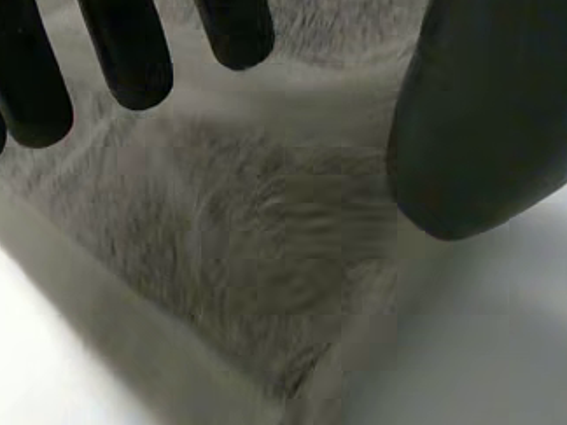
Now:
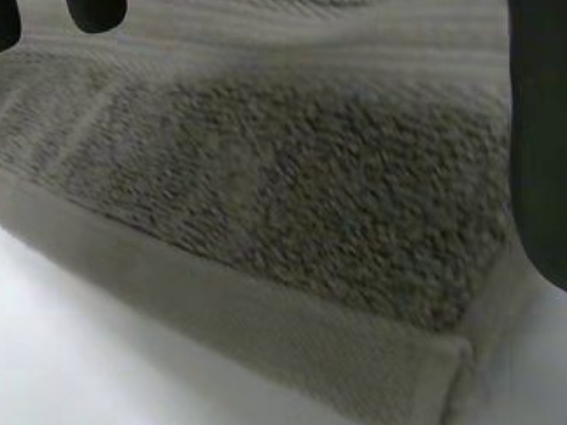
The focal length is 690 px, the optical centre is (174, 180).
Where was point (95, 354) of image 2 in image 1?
[43, 370]
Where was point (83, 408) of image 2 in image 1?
[20, 422]
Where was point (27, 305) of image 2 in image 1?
out of view
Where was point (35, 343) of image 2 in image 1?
out of view
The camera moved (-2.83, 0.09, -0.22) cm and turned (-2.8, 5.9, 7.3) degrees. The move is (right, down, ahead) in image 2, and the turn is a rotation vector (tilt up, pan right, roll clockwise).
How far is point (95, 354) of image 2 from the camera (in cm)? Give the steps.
In image 1: (43, 370)
Lens distortion: small
With the camera's turn undone = (43, 370) rotated by (2.8, -5.9, -7.3) degrees = (-6, 358)
Disparity in x = -6 - 95 = -101 px
Pixels from centre = -6 - 174 = -180 px
Depth = (focal length × move right - pixels from centre × move ahead) / disparity = (690 × (-2.83) - (-180) × (-0.22)) / (-101) = (-1952.7 - 39.6) / (-101) = -1992.3 / (-101) = 19.7 cm
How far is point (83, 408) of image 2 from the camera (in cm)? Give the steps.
In image 1: (20, 422)
Lens distortion: small
With the camera's turn undone = (20, 422) rotated by (2.8, -5.9, -7.3) degrees = (-23, 413)
Disparity in x = -23 - 83 = -106 px
Pixels from centre = -23 - 174 = -197 px
Depth = (focal length × move right - pixels from centre × move ahead) / disparity = (690 × (-2.83) - (-197) × (-0.22)) / (-106) = (-1952.7 - 43.34) / (-106) = -1996.04 / (-106) = 18.8 cm
